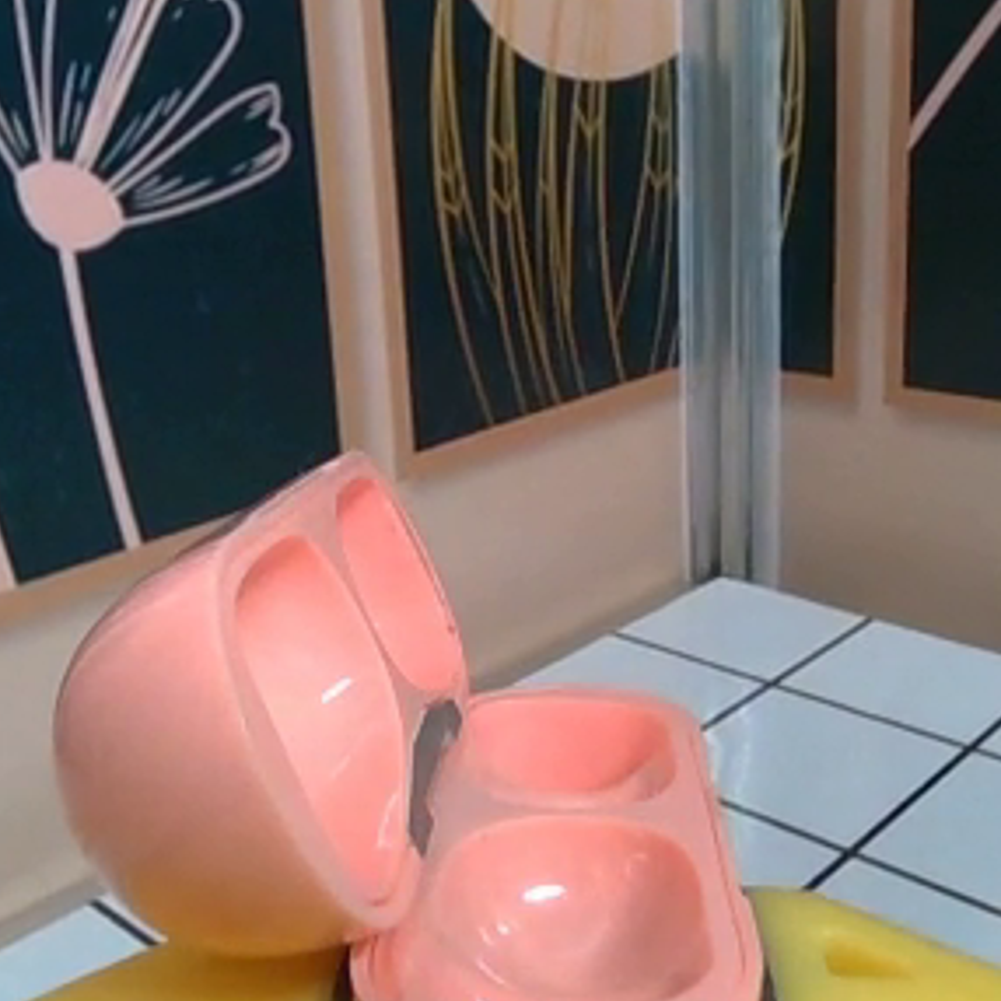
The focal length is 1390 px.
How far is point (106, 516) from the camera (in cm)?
53.3
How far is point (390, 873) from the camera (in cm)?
7.1
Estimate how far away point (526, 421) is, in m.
0.704
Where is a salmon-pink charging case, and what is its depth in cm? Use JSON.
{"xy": [558, 967], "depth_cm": 7.3}
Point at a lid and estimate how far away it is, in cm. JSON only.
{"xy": [246, 698], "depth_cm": 6.4}
